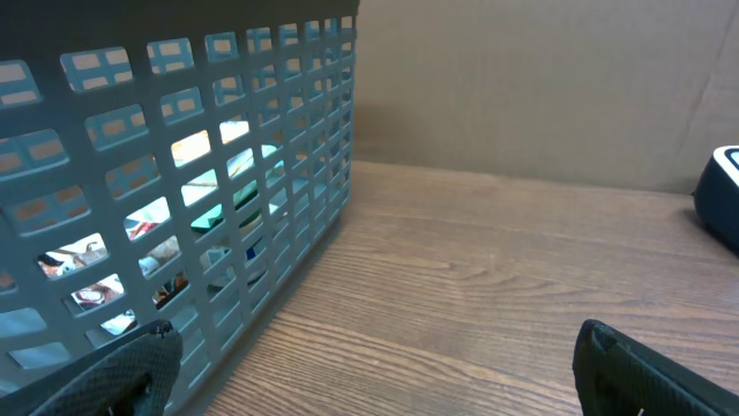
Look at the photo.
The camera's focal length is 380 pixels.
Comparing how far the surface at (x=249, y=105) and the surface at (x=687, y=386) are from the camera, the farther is the surface at (x=249, y=105).
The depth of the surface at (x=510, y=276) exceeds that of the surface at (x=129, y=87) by 222 millimetres.
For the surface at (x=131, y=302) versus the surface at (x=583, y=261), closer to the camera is the surface at (x=131, y=302).
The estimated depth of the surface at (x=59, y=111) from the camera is 137 millimetres.
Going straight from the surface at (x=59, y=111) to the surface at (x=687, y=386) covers 196 millimetres.
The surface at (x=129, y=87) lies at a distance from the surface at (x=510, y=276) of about 352 millimetres.
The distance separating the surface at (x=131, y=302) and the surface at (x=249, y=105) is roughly 130 millimetres.
